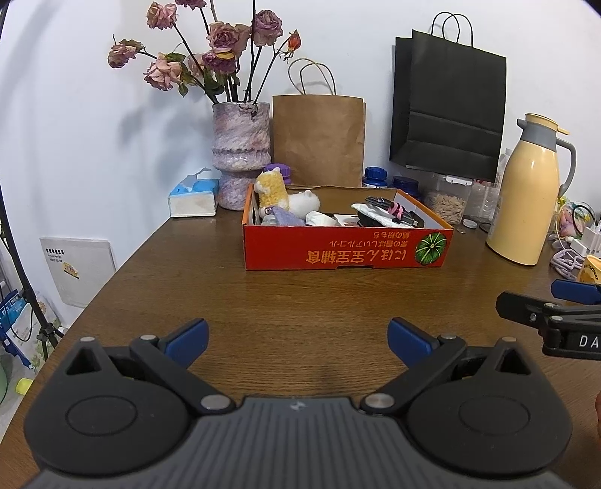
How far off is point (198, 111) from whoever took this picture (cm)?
60.6 centimeters
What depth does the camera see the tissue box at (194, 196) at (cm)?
54.7 centimeters
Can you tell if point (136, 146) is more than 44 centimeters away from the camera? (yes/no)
yes
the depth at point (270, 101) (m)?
0.598 meters
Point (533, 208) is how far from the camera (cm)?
39.9 centimeters
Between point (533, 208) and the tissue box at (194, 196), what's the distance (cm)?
69.2 centimeters
